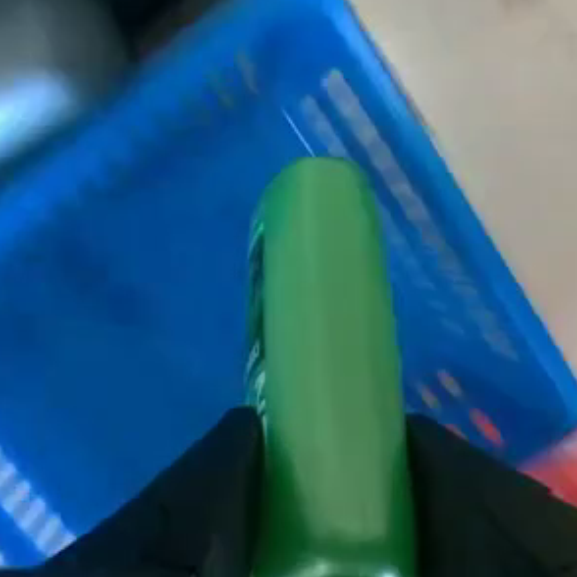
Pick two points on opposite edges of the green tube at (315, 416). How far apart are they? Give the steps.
Actual span ≈ 2.2 cm
Opposite edges: (260, 416), (405, 416)
Apparent span = 405 - 260 = 145 px
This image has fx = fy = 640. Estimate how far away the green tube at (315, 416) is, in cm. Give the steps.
Depth = focal length · actual span / apparent span = 640 · 2.2 / 145 = 9.7 cm
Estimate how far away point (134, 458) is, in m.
0.20
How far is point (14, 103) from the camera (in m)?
0.10
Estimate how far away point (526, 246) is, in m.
0.18
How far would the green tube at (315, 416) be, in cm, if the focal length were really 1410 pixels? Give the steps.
Depth = focal length · actual span / apparent span = 1410 · 2.2 / 145 = 21.4 cm
